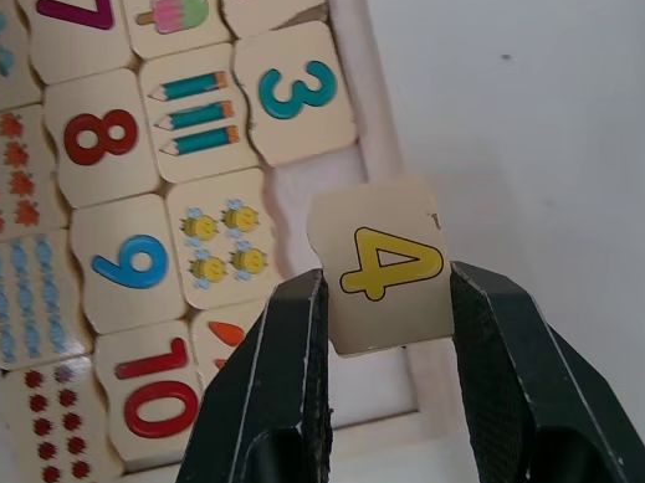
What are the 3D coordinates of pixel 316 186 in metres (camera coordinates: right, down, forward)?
(-0.002, -0.015, 0.134)

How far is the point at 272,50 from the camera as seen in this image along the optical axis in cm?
13.4

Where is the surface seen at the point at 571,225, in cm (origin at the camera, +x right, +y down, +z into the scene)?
(6.9, -0.4, 13.2)

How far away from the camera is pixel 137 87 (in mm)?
137

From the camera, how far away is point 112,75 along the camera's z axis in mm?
137

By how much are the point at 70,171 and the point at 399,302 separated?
10.1 centimetres

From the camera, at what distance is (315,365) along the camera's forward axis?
0.231ft

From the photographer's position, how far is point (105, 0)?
13.7 cm

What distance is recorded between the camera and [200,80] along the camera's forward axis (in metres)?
0.14

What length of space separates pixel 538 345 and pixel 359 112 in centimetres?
8.6

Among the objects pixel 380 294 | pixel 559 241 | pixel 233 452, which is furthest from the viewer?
pixel 559 241

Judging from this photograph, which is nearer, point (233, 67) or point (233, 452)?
point (233, 452)

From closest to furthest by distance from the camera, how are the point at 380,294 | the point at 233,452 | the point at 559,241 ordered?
1. the point at 233,452
2. the point at 380,294
3. the point at 559,241

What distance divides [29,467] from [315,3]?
153 millimetres

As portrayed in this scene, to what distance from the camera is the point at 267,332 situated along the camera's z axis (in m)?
0.08

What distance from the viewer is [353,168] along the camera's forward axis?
0.439 ft

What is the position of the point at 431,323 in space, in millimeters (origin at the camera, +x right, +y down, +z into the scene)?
(21, 16, 93)

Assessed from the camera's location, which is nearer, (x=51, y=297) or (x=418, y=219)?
(x=418, y=219)

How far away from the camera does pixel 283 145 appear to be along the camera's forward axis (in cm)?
13.4

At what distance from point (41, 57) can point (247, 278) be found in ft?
0.28

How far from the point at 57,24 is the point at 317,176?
8.5cm
